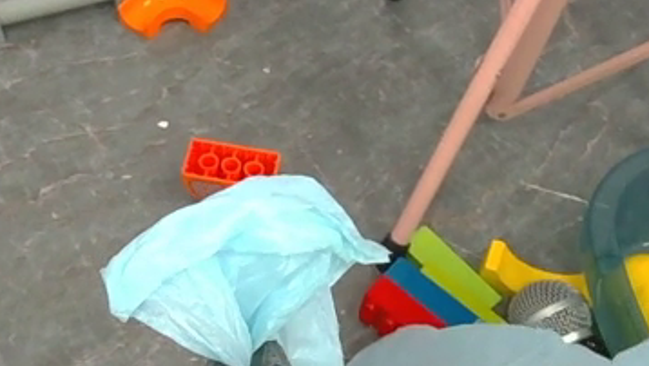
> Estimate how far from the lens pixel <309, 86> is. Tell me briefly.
From the viewpoint of this photo, pixel <309, 86> is 0.640 meters away.
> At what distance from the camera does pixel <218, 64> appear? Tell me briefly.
Pixel <218, 64> sits 0.643 meters from the camera.
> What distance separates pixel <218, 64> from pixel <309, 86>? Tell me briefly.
Pixel <309, 86> lies at a distance from pixel <218, 64> of about 0.076 meters.
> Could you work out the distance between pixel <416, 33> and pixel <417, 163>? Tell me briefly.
The real-world distance between pixel <416, 33> and pixel <417, 163> is approximately 0.136 meters.
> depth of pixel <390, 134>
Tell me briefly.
From the lens, pixel <390, 134> is about 0.621 meters away.
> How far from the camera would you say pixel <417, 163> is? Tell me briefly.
Pixel <417, 163> sits 0.607 meters from the camera.
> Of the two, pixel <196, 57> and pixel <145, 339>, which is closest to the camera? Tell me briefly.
Of pixel <145, 339> and pixel <196, 57>, the one nearer the lens is pixel <145, 339>.
